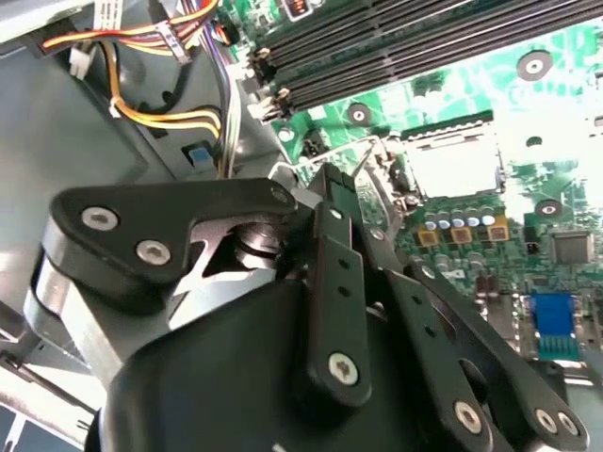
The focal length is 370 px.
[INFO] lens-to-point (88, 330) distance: 0.07 metres.
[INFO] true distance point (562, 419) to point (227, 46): 0.18 metres.
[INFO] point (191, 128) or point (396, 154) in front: Point (396, 154).
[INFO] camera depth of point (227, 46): 0.17 metres.
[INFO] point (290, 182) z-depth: 0.24 metres.
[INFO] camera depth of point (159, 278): 0.07 metres.
